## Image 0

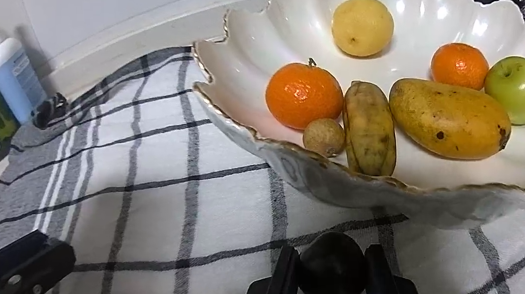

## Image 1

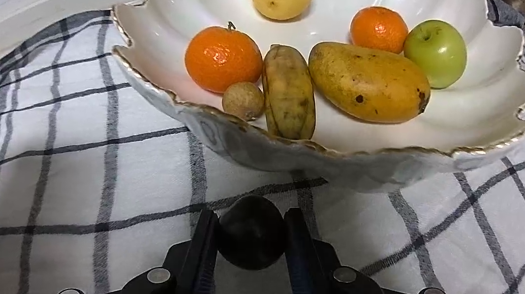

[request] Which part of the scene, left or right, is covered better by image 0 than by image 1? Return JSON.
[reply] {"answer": "left"}
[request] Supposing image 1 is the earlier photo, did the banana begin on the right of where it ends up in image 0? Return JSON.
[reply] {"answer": "no"}
